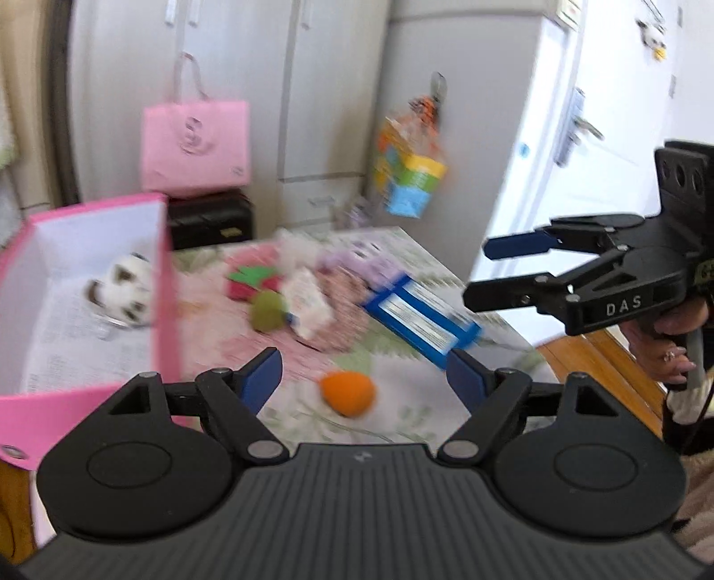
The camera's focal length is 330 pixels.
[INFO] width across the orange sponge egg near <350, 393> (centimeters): 4.7
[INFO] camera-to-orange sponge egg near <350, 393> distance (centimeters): 27.2
